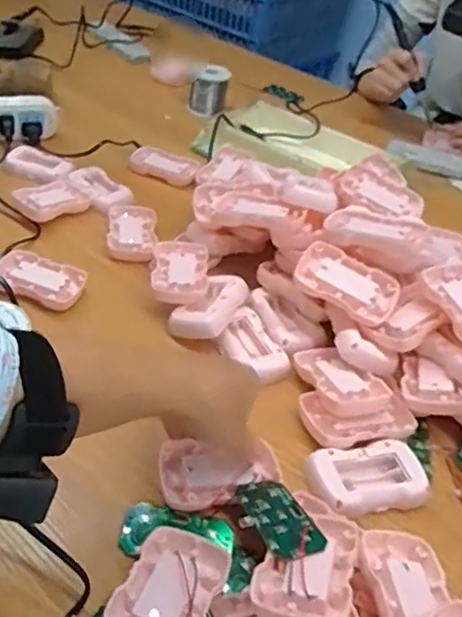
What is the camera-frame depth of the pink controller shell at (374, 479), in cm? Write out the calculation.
Edge pixels: (310, 487), (424, 470)
Physical size across the view ≈ 8.7 cm
Apparent size = √((424 − 310)² + (487 − 470)²) = 115 px
Focal length ≈ 590 px
Distance = focal length × physical size / apparent size = 590 × 8.7 / 115 = 44.6 cm
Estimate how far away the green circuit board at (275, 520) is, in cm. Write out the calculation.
Edge pixels: (250, 482), (307, 555)
Physical size across the view ≈ 6.2 cm
Apparent size = √((307 − 250)² + (555 − 482)²) = 93 px
Distance = focal length × physical size / apparent size = 590 × 6.2 / 93 = 39.3 cm
